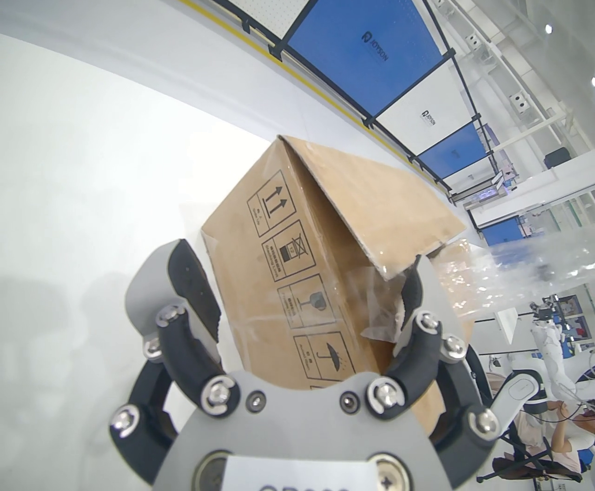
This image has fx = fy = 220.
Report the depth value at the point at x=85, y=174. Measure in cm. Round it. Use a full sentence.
From the lens, the point at x=85, y=174 is about 20 cm away.
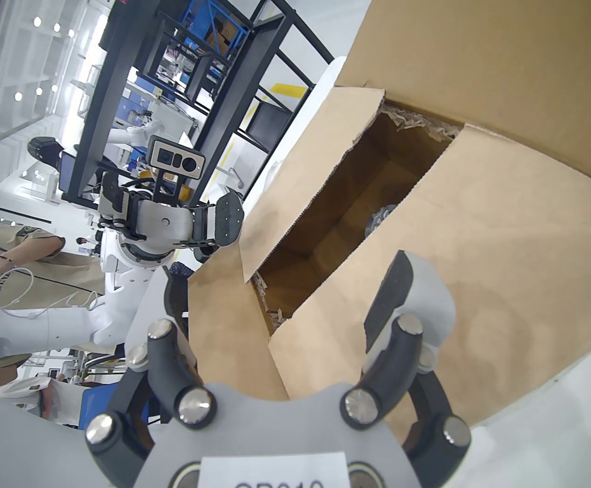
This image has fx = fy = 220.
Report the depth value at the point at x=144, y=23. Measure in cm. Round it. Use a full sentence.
From the lens, the point at x=144, y=23 is about 57 cm away.
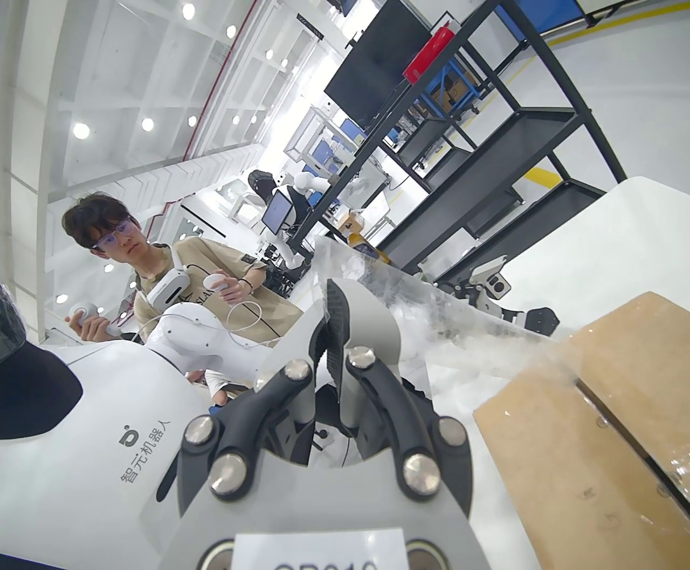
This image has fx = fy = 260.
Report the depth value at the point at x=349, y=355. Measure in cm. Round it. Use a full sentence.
From the lens, the point at x=349, y=355 is about 9 cm away.
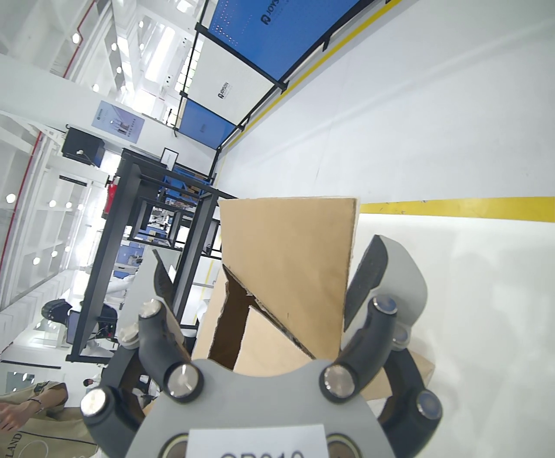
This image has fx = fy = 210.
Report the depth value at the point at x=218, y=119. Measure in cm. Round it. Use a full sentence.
From the lens, the point at x=218, y=119 is about 341 cm away.
